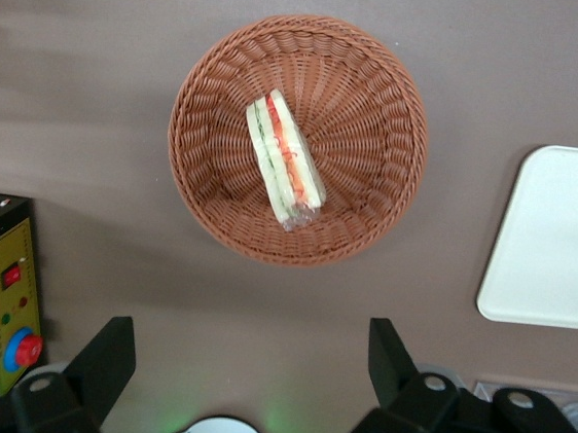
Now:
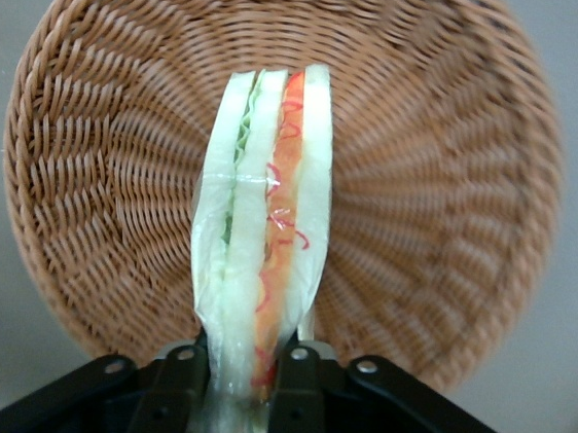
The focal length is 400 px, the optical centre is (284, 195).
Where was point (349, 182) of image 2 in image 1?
[330, 127]
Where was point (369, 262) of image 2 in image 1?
[356, 161]
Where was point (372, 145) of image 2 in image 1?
[335, 105]
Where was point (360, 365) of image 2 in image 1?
on the gripper
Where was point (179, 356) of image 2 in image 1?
on the gripper
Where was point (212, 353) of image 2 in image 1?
on the gripper
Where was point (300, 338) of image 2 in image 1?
on the gripper
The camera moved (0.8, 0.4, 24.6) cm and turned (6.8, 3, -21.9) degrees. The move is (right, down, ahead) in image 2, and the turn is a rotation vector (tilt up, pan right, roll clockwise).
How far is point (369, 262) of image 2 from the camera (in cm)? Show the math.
Same point in image 1: (356, 161)
Lens distortion: small
Without the rotation = (356, 161) rotated by (-6.8, -3, 21.9) degrees = (334, 233)
Disparity in x = 334 - 369 = -35 px
Pixels from centre = 334 - 284 = 50 px
Depth = (focal length * move right - pixels from centre * move ahead) / disparity = (400 * 0.8 - 50 * 24.6) / (-35) = (320 - 1230) / (-35) = -910 / (-35) = 26.0 cm
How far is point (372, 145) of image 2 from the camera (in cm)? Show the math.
Same point in image 1: (335, 105)
Lens distortion: small
Without the rotation = (335, 105) rotated by (-6.8, -3, 21.9) degrees = (334, 174)
Disparity in x = 334 - 372 = -38 px
Pixels from centre = 334 - 284 = 50 px
Depth = (focal length * move right - pixels from centre * move ahead) / disparity = (400 * 0.8 - 50 * 24.6) / (-38) = (320 - 1230) / (-38) = -910 / (-38) = 23.9 cm
